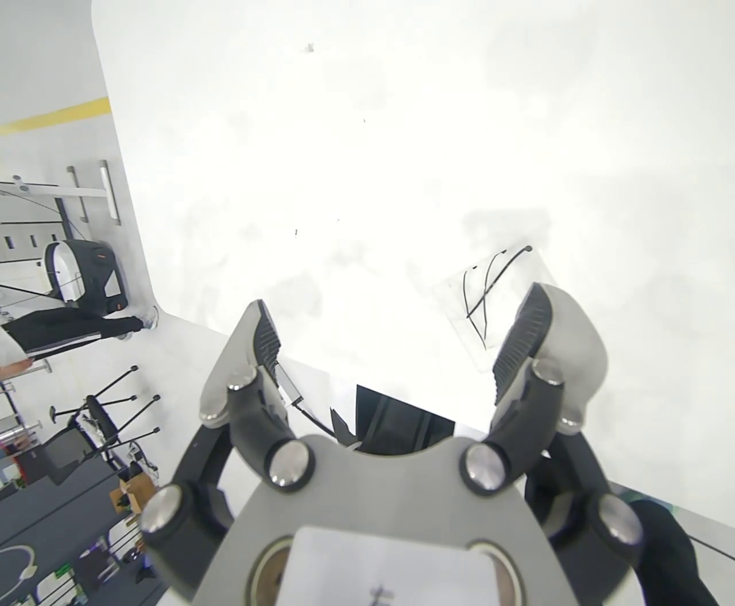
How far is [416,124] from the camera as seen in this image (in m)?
0.250

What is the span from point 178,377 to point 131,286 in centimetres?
92.3

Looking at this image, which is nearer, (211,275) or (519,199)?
(519,199)

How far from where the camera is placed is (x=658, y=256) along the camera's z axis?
0.635ft

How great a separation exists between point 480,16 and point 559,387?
0.282m

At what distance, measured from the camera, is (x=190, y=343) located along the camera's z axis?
2027mm

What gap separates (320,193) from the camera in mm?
323

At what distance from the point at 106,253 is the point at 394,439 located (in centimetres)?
305.8

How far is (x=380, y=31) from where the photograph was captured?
0.245 meters

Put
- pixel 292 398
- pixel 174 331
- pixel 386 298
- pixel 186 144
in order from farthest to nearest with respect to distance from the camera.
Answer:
pixel 174 331 > pixel 292 398 > pixel 186 144 > pixel 386 298

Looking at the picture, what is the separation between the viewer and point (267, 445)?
0.064 meters

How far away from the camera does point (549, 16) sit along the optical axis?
0.619 ft

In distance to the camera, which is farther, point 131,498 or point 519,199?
point 131,498

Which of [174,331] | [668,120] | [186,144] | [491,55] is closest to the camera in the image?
[668,120]

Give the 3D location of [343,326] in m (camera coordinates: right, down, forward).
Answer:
(-0.064, 0.059, 0.357)

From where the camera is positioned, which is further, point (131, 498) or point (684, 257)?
point (131, 498)

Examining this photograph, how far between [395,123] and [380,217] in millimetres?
94

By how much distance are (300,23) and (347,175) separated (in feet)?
0.557

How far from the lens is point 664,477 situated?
0.222m

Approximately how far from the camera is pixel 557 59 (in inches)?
7.58

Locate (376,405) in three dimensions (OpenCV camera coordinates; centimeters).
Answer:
(-4.0, 36.8, 76.9)

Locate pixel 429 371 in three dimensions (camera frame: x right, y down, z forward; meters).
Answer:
(0.049, 0.107, 0.311)

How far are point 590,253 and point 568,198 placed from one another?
0.162ft
